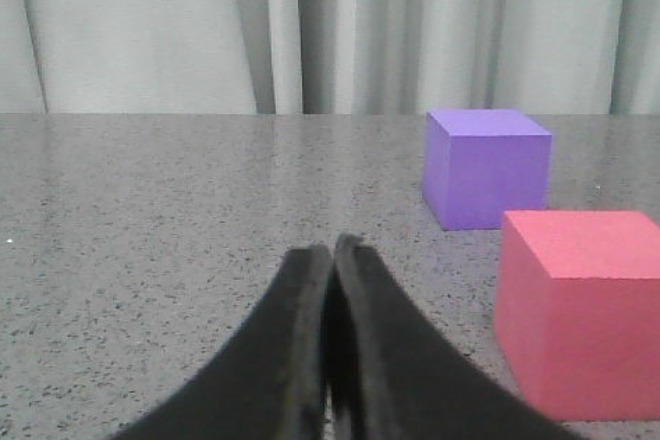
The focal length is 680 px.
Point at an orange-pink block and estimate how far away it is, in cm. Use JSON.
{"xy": [605, 307], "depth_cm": 23.9}
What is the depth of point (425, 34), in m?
0.667
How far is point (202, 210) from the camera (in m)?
0.432
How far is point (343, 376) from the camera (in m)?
0.095
